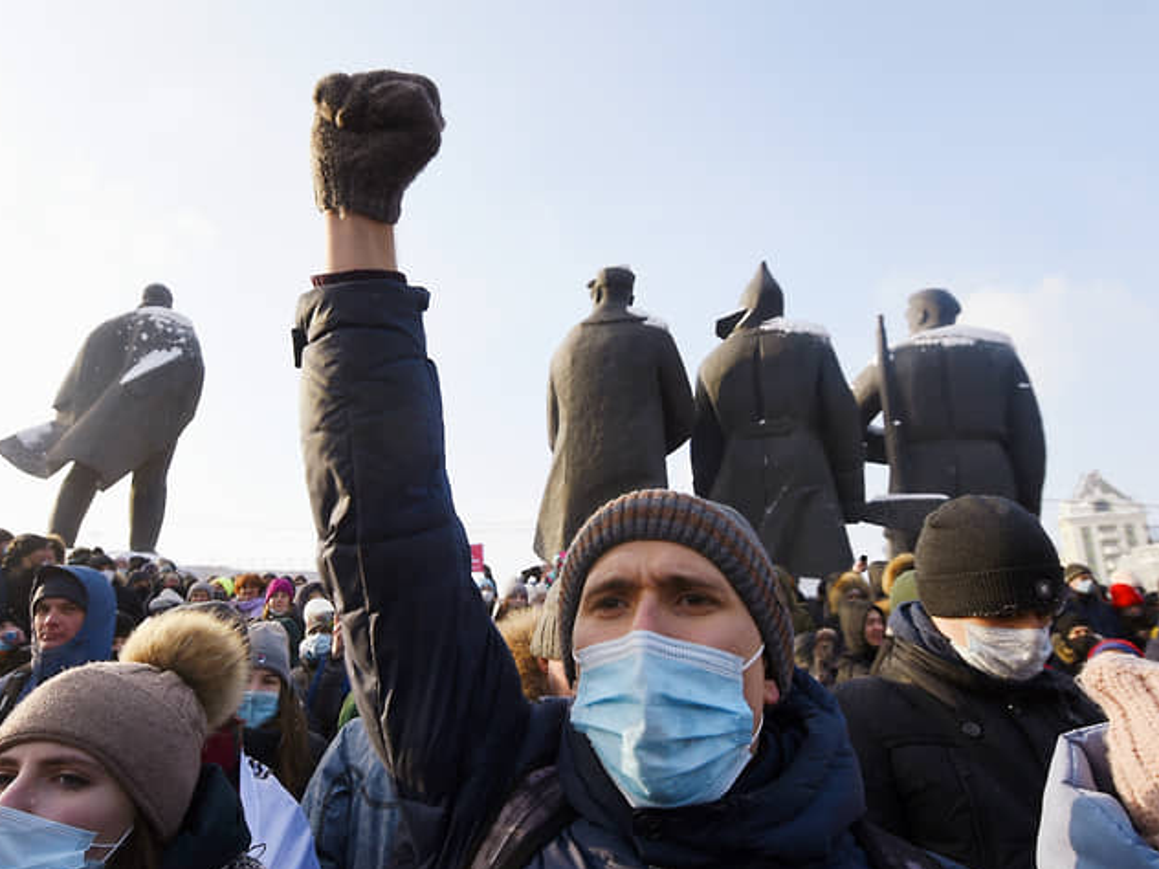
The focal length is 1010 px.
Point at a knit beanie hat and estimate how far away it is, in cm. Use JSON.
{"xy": [140, 712], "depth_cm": 98.5}
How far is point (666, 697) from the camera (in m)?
0.849
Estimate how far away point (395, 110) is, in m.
0.837
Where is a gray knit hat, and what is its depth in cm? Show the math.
Position in the image: (695, 536)
Edges: (580, 530), (778, 591)
Size in the image = sqrt((778 - 580)^2 + (591 - 530)^2) = 207 px
True size: about 18.5 cm
Depth = focal length * true size / size in the image = 1010 * 18.5 / 207 = 90.3 cm
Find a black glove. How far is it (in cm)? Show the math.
Position in the image: (373, 140)
Edges: (345, 211), (397, 72)
Size in the image = sqrt((397 - 345)^2 + (211 - 72)^2) = 148 px
True size: about 12.4 cm
Depth = focal length * true size / size in the image = 1010 * 12.4 / 148 = 84.6 cm
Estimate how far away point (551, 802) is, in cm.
82.7
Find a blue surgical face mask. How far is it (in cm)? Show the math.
Position in the image: (664, 717)
Edges: (578, 651), (738, 774)
Size in the image = sqrt((738 - 578)^2 + (774 - 651)^2) = 202 px
True size: about 17.0 cm
Depth = focal length * true size / size in the image = 1010 * 17.0 / 202 = 85.0 cm
